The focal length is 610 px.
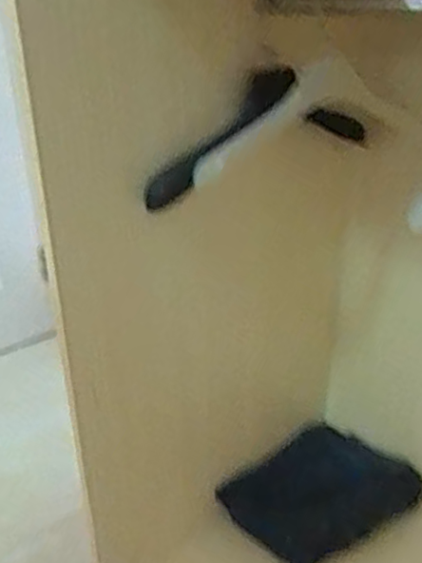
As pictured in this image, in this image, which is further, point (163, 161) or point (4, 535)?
point (4, 535)

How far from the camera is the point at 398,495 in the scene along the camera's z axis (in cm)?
122.9

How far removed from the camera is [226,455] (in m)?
1.250

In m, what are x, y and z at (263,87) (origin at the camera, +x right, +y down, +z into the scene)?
(0.076, -0.273, 0.933)

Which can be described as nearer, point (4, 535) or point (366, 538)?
point (366, 538)

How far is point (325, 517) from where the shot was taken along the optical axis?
1193mm

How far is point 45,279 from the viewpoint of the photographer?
2.172 m

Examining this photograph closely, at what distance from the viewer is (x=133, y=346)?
4.082 feet

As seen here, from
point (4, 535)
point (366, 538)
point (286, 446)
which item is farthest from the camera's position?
point (4, 535)

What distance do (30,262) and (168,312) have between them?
1.042 m

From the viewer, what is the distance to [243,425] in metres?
1.283

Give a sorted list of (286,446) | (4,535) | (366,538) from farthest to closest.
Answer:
(4,535) → (286,446) → (366,538)

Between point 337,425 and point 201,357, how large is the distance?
1.129 feet

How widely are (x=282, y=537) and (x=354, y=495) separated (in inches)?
7.43

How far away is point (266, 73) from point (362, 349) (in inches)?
25.87

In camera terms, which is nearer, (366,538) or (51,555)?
(366,538)

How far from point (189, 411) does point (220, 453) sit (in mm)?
109

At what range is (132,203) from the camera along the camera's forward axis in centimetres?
123.9

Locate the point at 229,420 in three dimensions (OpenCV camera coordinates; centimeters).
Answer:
(4.0, 29.9, 128.1)

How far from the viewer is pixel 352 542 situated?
45.26 inches

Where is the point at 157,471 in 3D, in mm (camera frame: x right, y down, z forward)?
(-106, 375, 1170)

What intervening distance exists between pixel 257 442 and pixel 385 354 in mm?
335

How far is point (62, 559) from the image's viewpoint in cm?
137.6
